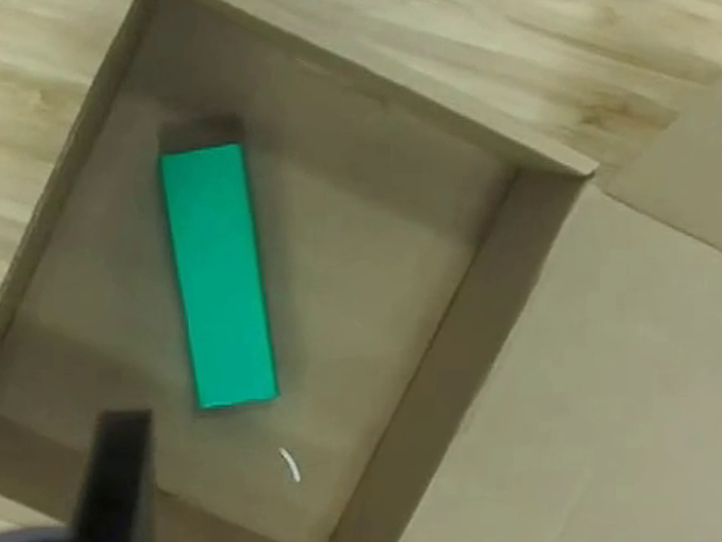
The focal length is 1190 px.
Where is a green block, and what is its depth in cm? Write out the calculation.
Position in the image: (200, 171)
Edges: (199, 148), (238, 403)
Span in pixels = sqrt((238 - 199)^2 + (403 - 148)^2) = 258 px
Actual span ≈ 9.0 cm
Depth = focal length * actual span / span in pixels = 1190 * 9.0 / 258 = 41.5 cm
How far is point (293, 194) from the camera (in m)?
0.43
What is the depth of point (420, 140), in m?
0.42
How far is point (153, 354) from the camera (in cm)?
43.3
